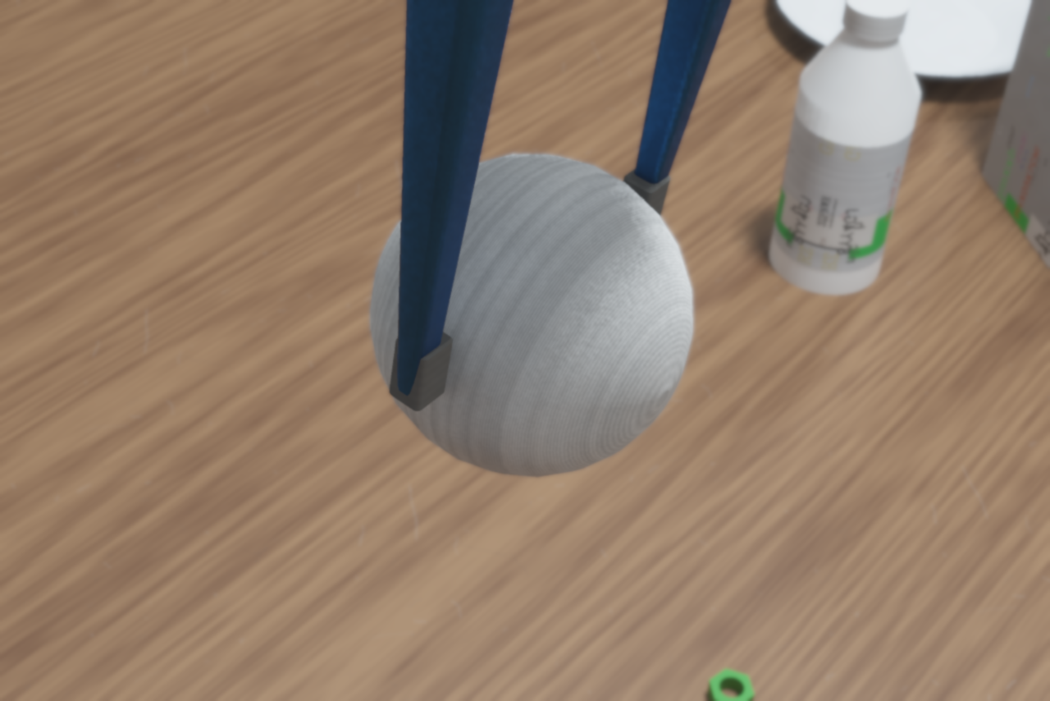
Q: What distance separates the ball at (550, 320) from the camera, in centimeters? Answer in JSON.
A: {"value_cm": 29.6}
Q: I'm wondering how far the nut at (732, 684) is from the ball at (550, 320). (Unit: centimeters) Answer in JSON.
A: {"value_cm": 37.4}
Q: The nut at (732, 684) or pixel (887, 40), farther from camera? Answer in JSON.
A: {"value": "pixel (887, 40)"}
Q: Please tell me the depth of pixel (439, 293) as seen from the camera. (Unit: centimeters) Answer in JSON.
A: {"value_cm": 27.9}
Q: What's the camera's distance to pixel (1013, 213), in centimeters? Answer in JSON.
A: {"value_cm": 88.6}
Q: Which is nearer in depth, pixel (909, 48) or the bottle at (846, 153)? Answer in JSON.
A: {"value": "bottle at (846, 153)"}
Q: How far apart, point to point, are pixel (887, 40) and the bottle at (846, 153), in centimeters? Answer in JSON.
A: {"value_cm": 5.7}
